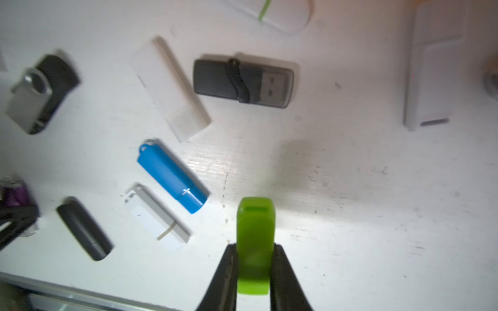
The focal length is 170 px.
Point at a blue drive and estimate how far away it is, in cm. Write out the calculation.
Pixel: (154, 160)
Edges: (140, 146), (201, 206)
Apparent span = sqrt((201 - 140)^2 + (206 - 146)^2) = 86 px
True span ≈ 5.4 cm
Depth = focal length * true span / apparent span = 170 * 5.4 / 86 = 10.7 cm
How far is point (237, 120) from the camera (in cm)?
10.6
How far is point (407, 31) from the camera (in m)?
0.085
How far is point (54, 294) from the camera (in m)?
0.177
